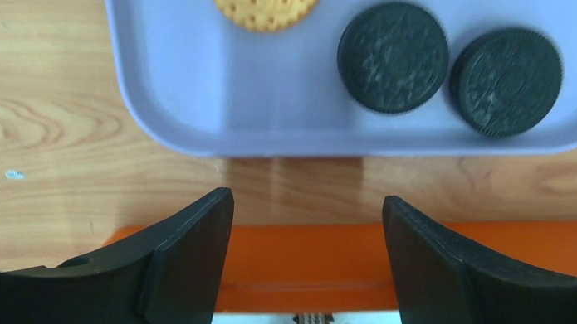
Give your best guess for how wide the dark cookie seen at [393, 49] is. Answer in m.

0.045

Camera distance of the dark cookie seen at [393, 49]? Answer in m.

0.145

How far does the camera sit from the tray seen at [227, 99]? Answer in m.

0.164

